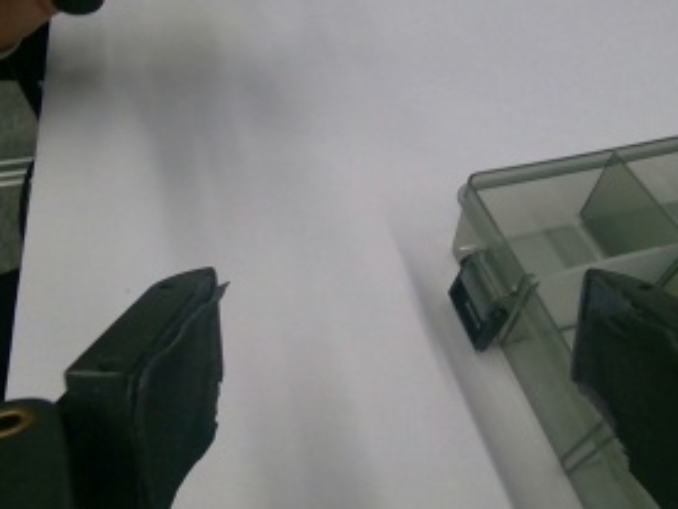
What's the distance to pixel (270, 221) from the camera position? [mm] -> 235 millimeters
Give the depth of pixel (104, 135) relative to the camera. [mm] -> 268 millimeters
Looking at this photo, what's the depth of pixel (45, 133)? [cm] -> 26.9 centimeters
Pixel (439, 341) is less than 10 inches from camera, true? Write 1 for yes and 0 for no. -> 1
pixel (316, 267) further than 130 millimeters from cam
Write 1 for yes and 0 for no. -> 1
